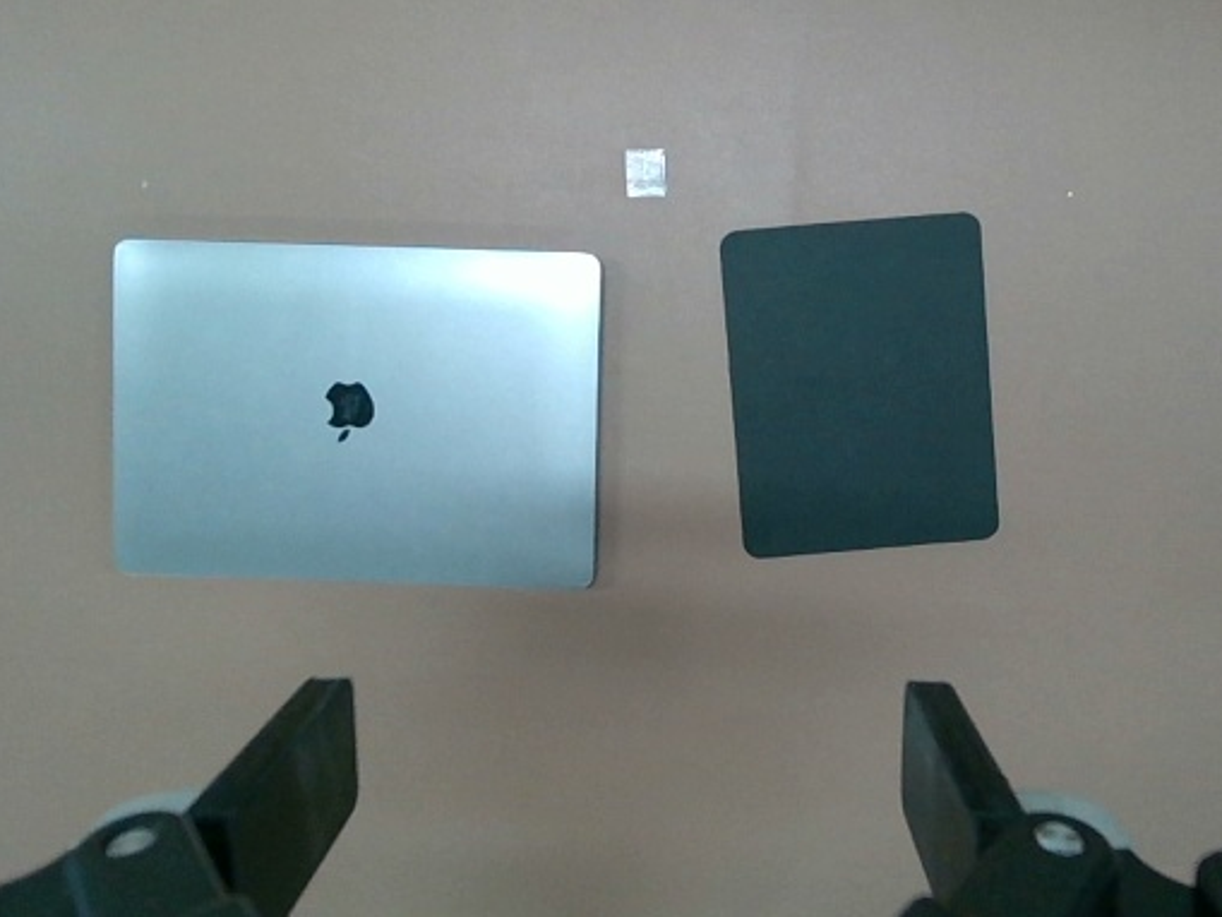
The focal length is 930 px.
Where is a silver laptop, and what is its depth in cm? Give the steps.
Pixel: (342, 411)
Endpoints: (115, 407), (597, 421)
Size in the image = sqrt((597 - 115)**2 + (421 - 407)**2) = 482 px
Physical size ~ 30.2 cm
Depth = focal length * physical size / size in the image = 930 * 30.2 / 482 = 58.3 cm
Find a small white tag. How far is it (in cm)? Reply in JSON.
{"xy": [642, 162], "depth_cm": 57.9}
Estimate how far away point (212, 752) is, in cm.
60.2
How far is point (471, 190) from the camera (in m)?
0.58
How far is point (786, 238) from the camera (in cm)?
58.1
